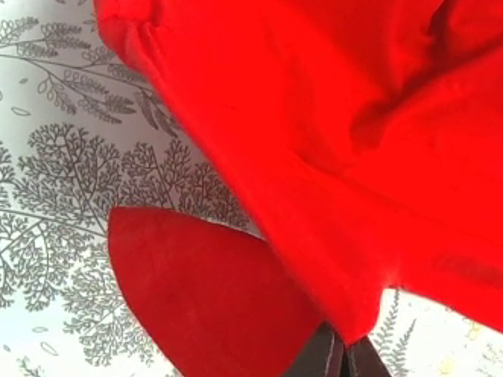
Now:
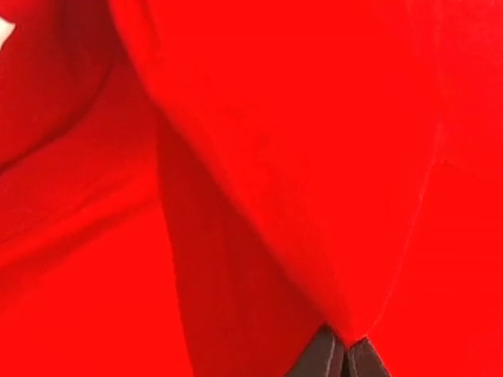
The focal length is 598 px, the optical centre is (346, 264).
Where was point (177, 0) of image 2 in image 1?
[229, 129]
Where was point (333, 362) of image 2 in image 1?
on the gripper
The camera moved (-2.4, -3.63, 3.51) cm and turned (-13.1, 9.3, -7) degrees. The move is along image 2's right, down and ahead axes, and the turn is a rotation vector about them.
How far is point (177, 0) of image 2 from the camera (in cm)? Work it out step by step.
Same point in image 1: (229, 129)
Lens distortion: small
Without the rotation = (229, 129) rotated by (13.1, -9.3, 7) degrees = (137, -58)
Parallax in y = -58 - 0 = -58 px
Pixels from centre = -58 - 264 = -322 px
Depth = (focal length * move down - pixels from centre * move ahead) / parallax = (598 * (-3.63) - (-322) * 3.51) / (-58) = (-2170.74 - (-1130.22)) / (-58) = -1040.52 / (-58) = 17.9 cm
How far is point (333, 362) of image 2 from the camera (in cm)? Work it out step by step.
Same point in image 1: it moves with the camera, so can't triangulate
Depth by eye ≈ 11.3 cm
